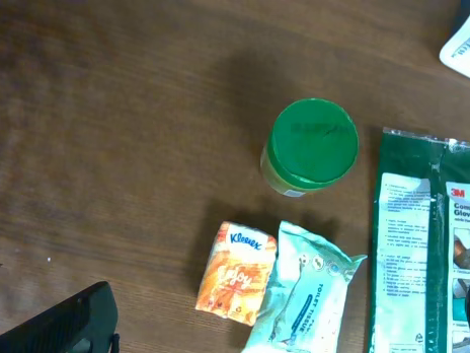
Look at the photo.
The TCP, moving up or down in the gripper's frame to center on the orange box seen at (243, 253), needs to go 102 millimeters down.
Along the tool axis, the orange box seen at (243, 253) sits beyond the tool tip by 152 millimeters.
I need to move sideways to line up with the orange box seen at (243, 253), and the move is 33 millimeters to the left.
